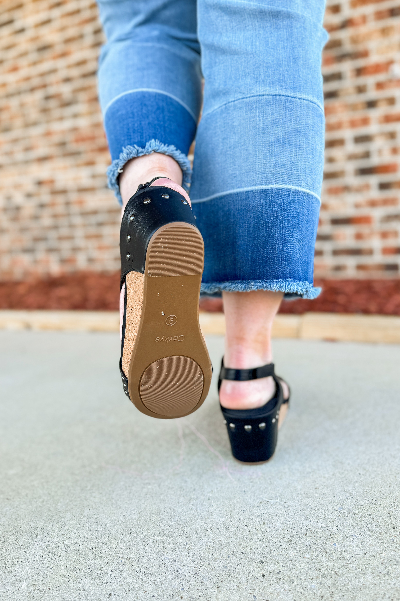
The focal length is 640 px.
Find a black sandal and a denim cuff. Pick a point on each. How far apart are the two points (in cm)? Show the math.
Black sandal: pixel (162, 304), depth ~ 68.5 cm
Denim cuff: pixel (263, 285), depth ~ 79.2 cm
Difference in the image plane ~ 12.1 cm
Depth difference = 79.2 - 68.5 = 10.7 cm
Total distance = sqrt(difference in the image plane**2 + depth difference**2) = sqrt(12.1**2 + 10.7**2) = 16.2 cm
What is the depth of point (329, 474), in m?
0.802
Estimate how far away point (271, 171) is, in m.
0.786
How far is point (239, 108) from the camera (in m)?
0.795
